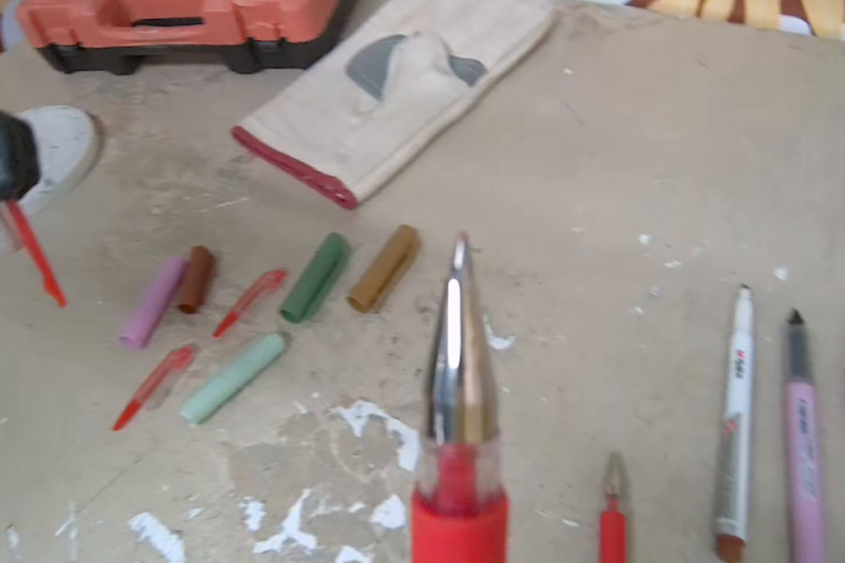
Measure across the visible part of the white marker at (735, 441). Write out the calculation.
True size ≈ 12.8 cm
Edge pixels: (728, 562), (746, 285)
Size in the image = √((746 - 728)² + (562 - 285)²) = 278 px
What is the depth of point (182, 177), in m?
0.394
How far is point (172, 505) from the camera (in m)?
0.258
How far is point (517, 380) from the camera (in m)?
0.275
